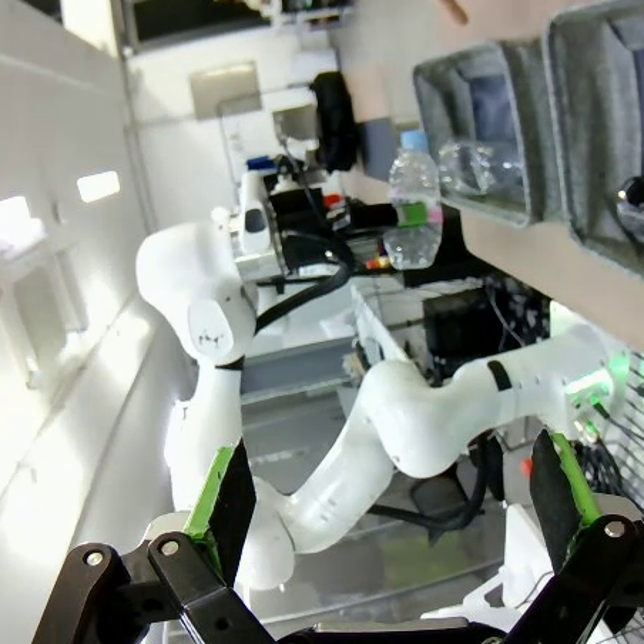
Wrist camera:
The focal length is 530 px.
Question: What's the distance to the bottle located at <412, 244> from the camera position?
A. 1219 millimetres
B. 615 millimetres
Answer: B. 615 millimetres

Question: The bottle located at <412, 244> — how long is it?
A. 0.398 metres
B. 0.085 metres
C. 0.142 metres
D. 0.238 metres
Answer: C. 0.142 metres

